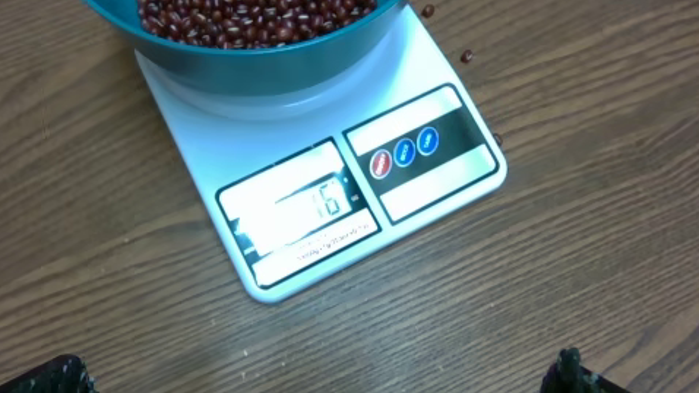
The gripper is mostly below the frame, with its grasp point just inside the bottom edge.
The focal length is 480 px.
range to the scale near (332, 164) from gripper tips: 16.2cm
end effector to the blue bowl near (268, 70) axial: 12.0cm
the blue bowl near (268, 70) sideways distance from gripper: 2.1cm left
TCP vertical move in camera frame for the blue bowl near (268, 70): up
